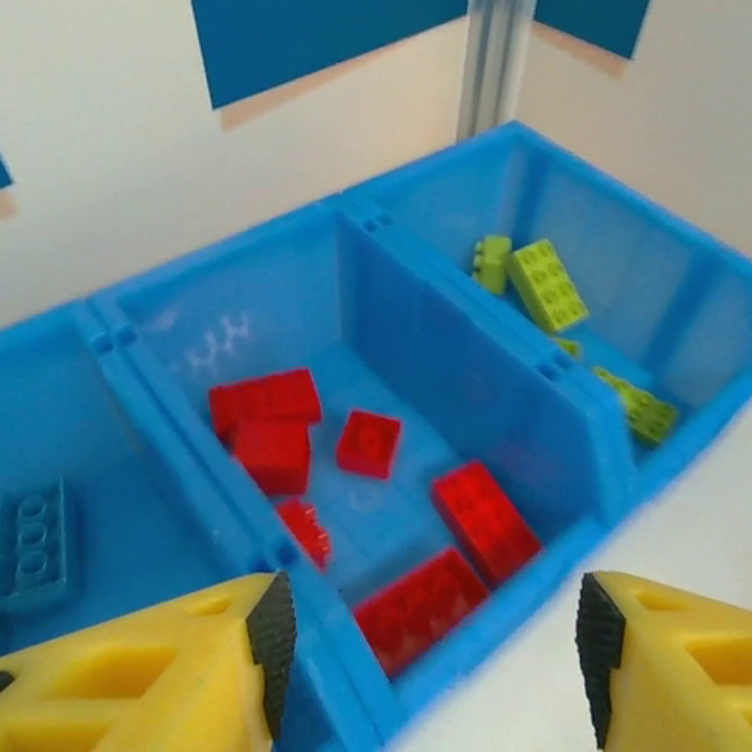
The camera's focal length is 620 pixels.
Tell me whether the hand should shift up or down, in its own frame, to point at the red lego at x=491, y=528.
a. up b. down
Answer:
b
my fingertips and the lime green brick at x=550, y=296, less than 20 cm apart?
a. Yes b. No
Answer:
b
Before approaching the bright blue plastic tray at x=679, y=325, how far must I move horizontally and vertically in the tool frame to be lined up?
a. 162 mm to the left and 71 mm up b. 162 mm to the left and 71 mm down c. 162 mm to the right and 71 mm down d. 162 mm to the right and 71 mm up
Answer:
c
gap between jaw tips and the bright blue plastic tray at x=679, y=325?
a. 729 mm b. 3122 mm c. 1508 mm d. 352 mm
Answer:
d
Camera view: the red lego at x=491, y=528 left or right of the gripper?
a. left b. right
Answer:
b
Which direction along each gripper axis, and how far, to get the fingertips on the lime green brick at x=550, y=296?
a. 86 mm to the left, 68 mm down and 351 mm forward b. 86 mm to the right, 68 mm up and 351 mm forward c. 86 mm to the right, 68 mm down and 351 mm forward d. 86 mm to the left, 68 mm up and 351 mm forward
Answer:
c
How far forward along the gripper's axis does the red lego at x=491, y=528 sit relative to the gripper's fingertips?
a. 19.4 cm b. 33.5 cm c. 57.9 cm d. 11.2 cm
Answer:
a
